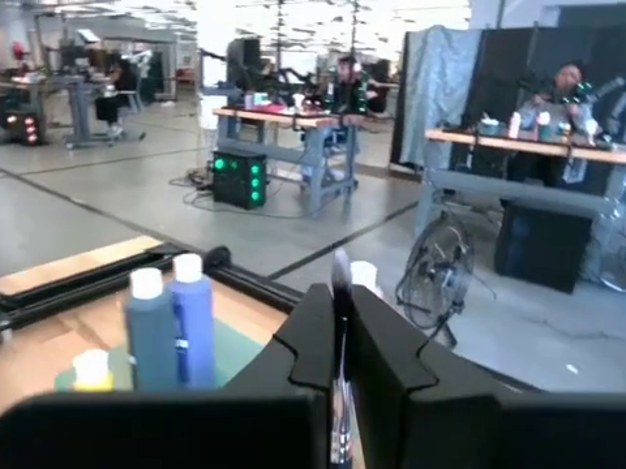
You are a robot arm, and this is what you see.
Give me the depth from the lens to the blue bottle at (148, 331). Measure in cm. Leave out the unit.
42.0
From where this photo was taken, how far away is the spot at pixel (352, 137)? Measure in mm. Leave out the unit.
3837
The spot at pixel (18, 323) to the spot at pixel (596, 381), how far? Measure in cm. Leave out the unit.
214.1
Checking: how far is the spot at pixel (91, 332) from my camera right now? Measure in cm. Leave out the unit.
59.1
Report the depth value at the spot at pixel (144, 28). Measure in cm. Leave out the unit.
507.1
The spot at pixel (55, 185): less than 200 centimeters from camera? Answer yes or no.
no
